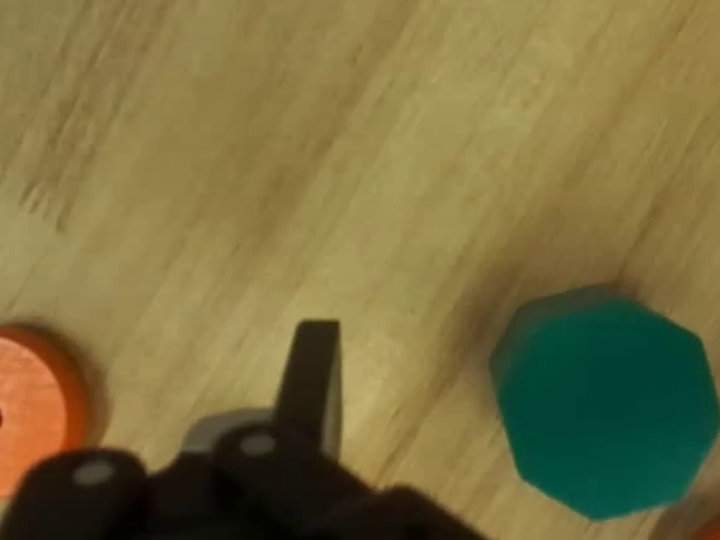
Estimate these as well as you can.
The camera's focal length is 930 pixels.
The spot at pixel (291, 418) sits 13 cm from the camera.
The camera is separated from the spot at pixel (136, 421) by 21 cm.
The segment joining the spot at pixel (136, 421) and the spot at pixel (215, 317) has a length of 3 cm.
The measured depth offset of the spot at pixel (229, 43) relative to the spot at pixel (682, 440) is 5 cm.
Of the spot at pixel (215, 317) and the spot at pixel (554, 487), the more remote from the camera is the spot at pixel (215, 317).
